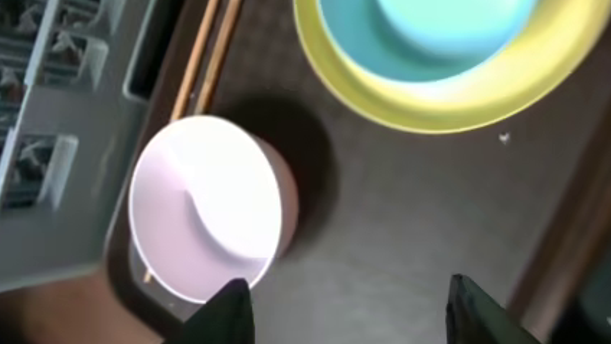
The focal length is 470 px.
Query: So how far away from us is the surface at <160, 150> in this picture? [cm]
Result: Estimated at 32.0 cm.
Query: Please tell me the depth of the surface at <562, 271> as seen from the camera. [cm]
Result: 25.3 cm.
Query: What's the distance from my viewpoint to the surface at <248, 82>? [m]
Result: Approximately 0.341 m.
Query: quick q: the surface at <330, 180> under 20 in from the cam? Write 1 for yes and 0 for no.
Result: 1
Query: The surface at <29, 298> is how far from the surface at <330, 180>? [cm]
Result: 32.8 cm
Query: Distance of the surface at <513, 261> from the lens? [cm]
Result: 26.5 cm.
